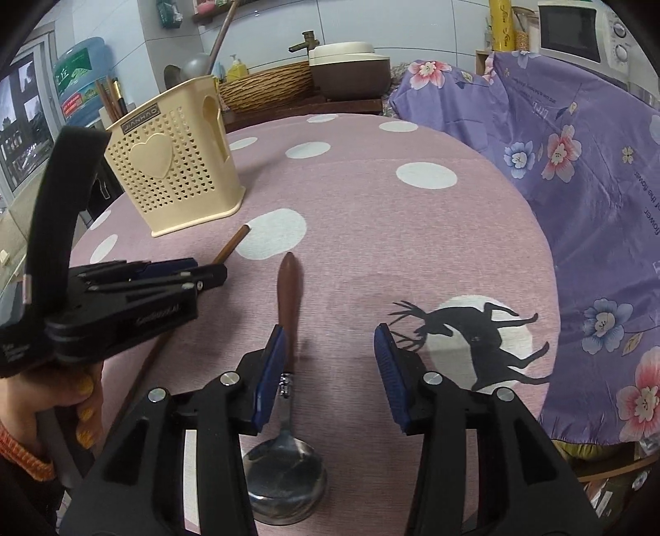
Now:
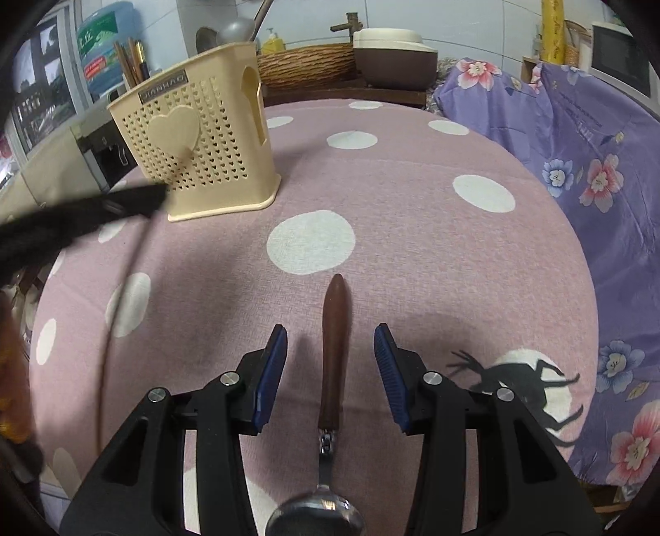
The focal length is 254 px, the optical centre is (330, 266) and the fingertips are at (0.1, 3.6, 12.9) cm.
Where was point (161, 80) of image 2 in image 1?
[139, 113]
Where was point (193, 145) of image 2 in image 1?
[168, 166]
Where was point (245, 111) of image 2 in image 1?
[208, 134]
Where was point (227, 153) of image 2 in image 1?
[196, 170]
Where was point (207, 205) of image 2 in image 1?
[184, 218]
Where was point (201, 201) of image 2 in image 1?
[178, 215]
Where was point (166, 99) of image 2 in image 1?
[144, 129]
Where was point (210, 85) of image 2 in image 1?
[178, 114]
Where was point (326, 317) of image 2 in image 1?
[279, 286]
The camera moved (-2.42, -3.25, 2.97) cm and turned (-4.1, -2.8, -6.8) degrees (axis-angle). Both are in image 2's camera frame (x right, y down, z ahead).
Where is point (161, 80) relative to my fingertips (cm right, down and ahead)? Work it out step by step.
In image 1: (139, 113)
Lens distortion: too large to triangulate
Estimated depth ~ 12.4 cm
Right of the camera ~ -13.3 cm
Down from the camera ~ -14.6 cm
From the fingertips = (right, down, depth) - fingertips = (-13.3, -14.6, 12.4) - (0.1, 3.6, 12.9) = (-13.4, -18.2, -0.5) cm
Between the fingers? no
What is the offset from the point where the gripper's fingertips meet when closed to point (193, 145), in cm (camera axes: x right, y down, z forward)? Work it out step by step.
In image 1: (168, 166)
Lens distortion: too large to triangulate
Estimated depth ~ 17.8 cm
Right of the camera ~ -11.8 cm
Down from the camera ~ -10.4 cm
From the fingertips = (right, down, depth) - fingertips = (-11.8, -10.4, 17.8) - (0.1, 3.6, 12.9) = (-11.9, -14.0, 4.9) cm
Between the fingers? no
